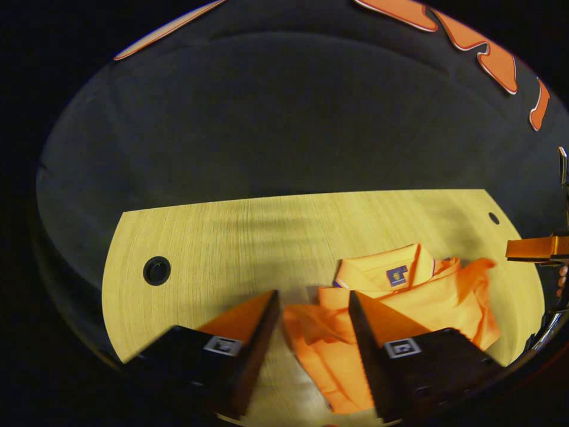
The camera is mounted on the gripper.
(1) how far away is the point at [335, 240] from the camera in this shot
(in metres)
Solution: roughly 0.281 m
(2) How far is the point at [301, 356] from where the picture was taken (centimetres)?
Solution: roughly 16.2 cm
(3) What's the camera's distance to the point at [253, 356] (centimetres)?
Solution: roughly 6.8 cm
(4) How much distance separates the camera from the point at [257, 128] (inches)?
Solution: roughly 7.9 in
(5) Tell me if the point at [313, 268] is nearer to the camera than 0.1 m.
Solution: no
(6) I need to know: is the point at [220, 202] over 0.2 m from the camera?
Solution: yes
